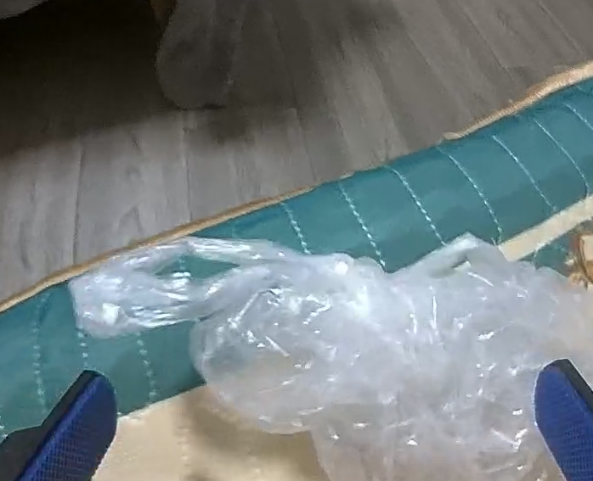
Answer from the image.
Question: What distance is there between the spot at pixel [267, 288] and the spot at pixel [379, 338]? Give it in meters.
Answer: 0.028

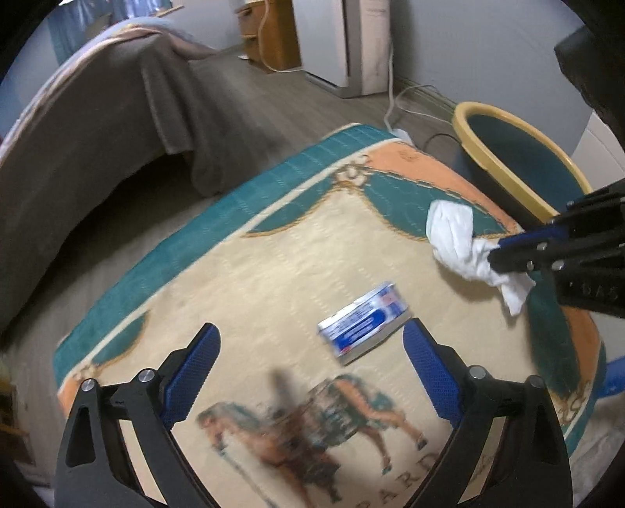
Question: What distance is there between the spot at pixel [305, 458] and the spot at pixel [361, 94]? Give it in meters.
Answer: 1.043

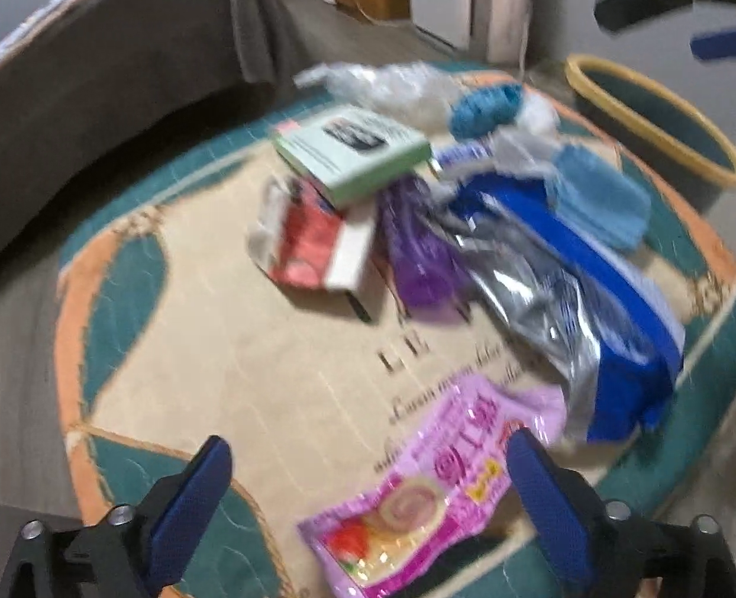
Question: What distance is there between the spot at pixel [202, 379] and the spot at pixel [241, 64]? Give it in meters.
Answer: 0.604

